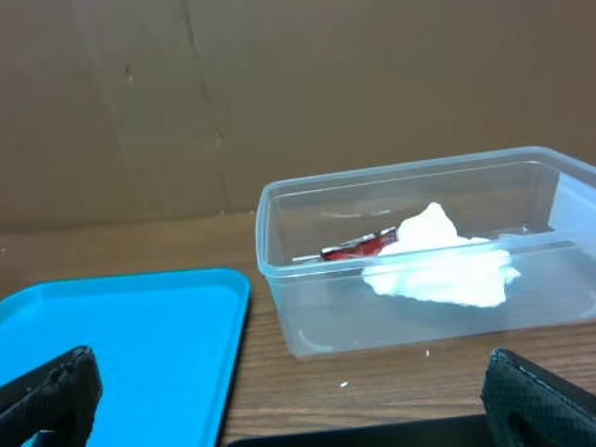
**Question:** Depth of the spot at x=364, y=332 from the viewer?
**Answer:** The camera is 33.0 centimeters from the spot at x=364, y=332.

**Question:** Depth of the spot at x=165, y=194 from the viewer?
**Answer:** The camera is 64.4 centimeters from the spot at x=165, y=194.

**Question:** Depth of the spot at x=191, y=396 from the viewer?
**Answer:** The camera is 32.0 centimeters from the spot at x=191, y=396.

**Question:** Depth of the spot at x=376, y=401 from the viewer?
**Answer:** The camera is 29.9 centimeters from the spot at x=376, y=401.

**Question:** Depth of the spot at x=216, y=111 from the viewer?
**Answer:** The camera is 57.8 centimeters from the spot at x=216, y=111.

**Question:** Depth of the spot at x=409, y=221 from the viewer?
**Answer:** The camera is 44.4 centimeters from the spot at x=409, y=221.

